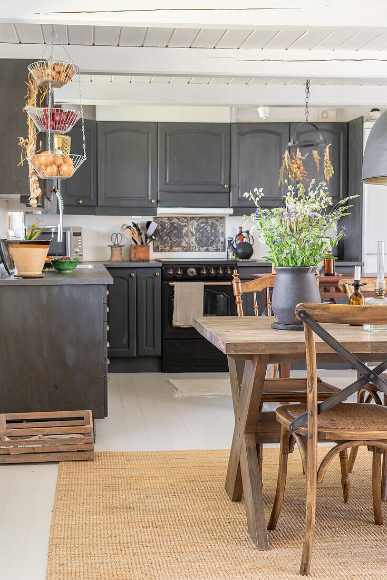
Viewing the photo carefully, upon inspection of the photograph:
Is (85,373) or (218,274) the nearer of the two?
(85,373)

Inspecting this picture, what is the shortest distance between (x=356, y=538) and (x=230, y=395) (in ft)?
7.75

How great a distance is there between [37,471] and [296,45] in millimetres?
3428

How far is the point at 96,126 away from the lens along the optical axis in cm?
574

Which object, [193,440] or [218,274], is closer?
[193,440]

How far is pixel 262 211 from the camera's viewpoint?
2.39 meters

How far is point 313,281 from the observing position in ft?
8.03

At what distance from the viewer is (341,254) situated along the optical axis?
20.7 ft

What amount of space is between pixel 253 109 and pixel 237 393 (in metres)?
4.28

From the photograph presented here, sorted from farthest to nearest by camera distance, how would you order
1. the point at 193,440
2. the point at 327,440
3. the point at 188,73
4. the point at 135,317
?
the point at 135,317, the point at 188,73, the point at 193,440, the point at 327,440

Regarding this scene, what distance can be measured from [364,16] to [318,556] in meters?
2.89

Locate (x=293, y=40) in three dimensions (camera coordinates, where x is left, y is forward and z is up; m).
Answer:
(-0.72, 4.24, 1.79)

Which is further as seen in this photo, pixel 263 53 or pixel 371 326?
pixel 263 53

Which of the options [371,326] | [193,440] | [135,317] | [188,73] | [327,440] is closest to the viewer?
[327,440]

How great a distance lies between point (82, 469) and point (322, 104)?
401 cm

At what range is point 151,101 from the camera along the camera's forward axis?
5.34 meters

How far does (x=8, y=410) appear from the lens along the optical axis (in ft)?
11.6

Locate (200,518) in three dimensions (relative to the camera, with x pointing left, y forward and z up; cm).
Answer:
(-3, 240, -93)

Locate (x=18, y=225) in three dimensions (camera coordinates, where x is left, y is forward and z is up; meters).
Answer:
(1.63, 5.48, 0.60)

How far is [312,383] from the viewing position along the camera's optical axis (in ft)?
6.30

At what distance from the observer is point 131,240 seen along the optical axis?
6.02 meters

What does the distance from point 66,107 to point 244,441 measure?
4744mm

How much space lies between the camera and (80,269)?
4906mm
